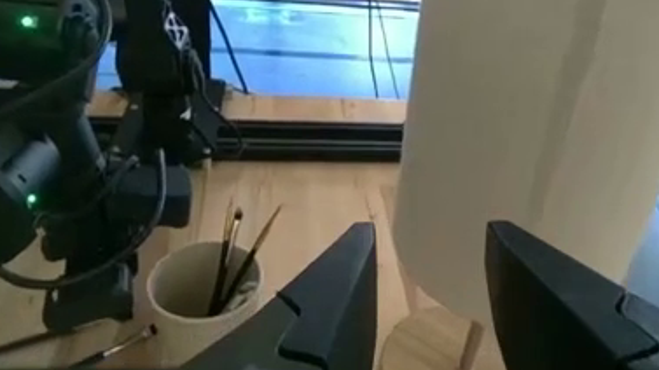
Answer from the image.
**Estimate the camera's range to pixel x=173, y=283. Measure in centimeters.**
Somewhere near 45.7 centimeters.

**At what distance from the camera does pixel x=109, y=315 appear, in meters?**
I'd say 0.410 meters.

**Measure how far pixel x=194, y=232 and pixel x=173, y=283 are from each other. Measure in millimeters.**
Somewhere around 181 millimeters.

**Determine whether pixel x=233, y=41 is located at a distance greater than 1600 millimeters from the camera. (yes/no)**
Yes

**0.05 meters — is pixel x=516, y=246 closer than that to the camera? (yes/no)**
No

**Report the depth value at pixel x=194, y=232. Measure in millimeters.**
Somewhere near 634 millimeters.

